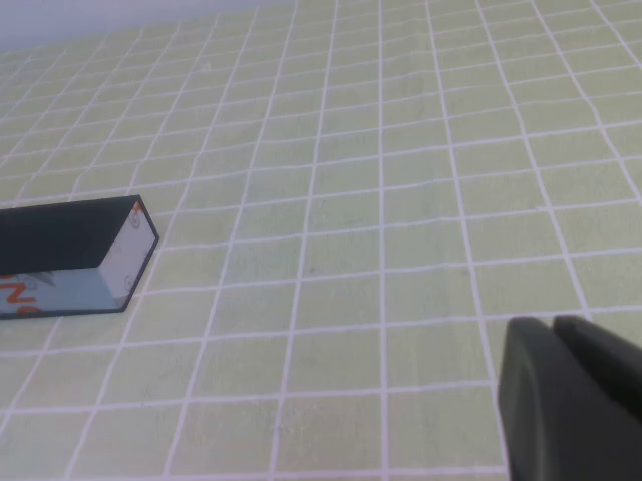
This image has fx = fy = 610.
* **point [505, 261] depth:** 32.3cm
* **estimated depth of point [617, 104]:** 40.9cm
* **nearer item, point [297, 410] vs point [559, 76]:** point [297, 410]
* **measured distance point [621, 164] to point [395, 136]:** 14.7cm
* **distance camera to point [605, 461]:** 6.9cm
